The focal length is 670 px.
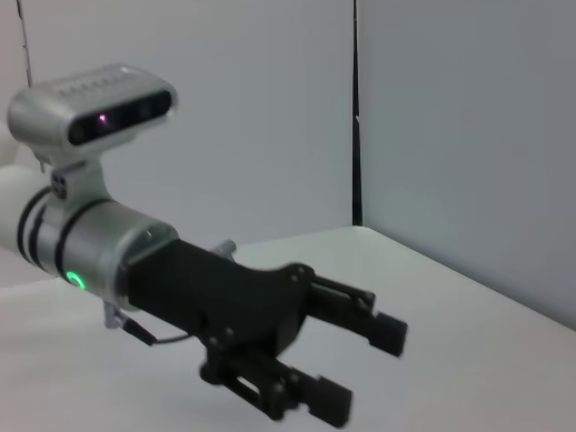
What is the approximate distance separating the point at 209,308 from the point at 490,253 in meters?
0.455

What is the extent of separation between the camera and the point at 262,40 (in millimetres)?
823

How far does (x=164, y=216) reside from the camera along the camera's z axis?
33.03 inches

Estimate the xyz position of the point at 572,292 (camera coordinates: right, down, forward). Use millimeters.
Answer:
(266, 72, 647)

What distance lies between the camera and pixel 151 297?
1.265 feet

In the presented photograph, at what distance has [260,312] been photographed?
14.36 inches

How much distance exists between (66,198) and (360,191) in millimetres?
618

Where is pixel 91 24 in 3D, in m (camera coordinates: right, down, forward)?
(-0.215, -0.210, 0.733)

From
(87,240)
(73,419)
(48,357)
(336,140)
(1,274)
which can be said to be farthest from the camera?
(336,140)

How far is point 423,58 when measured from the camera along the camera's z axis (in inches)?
30.80

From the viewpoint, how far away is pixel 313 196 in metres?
0.920

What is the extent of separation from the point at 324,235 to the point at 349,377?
14.64 inches

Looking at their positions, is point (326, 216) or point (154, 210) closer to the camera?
point (154, 210)

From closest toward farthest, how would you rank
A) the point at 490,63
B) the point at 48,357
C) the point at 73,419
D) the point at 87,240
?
the point at 87,240, the point at 73,419, the point at 48,357, the point at 490,63

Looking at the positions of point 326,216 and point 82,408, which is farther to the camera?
point 326,216

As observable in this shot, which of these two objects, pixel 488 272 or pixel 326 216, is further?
pixel 326 216

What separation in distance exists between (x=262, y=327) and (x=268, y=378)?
0.026 meters

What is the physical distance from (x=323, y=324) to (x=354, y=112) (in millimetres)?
355

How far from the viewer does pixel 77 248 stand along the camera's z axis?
1.315ft

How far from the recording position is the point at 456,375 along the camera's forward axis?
566 millimetres

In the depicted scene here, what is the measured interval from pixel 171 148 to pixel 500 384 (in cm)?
46.3

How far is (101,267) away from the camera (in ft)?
1.283

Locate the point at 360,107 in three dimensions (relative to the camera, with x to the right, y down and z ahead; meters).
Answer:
(0.101, -0.151, 0.933)
